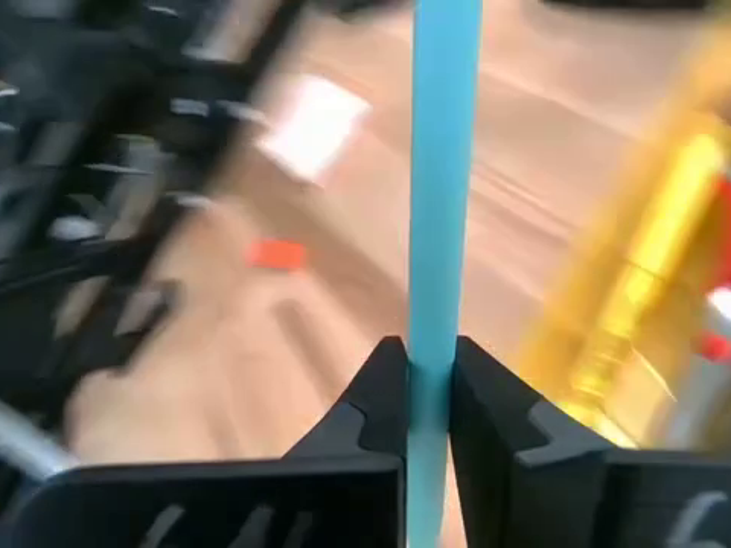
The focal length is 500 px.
Prompt: What's the straight distance from the teal pencil at (437, 183) over to the surface at (477, 373)? Give it in centimetres.
Response: ~3.3 centimeters.

Prompt: Of the surface at (229, 311) and the surface at (477, 373), which has the smaller depth?
Response: The surface at (477, 373).

Prompt: How far is the surface at (131, 395) beyond the teal pencil at (437, 183) as seen from the camera? Give it in centimetres.
Response: ~42.5 centimeters.

Prompt: How far into the scene is the surface at (574, 466), counting from the camera? Give it in centimetres.
Response: ~5.1 centimeters.

Prompt: What's the length of the vector from the surface at (131, 395) to the surface at (574, 466)? Give it in centimetres.
Response: ~53.3 centimeters.

Prompt: What's the z-distance of the surface at (503, 191) from the camera? Give it in centimetres.
Response: ~27.5 centimeters.

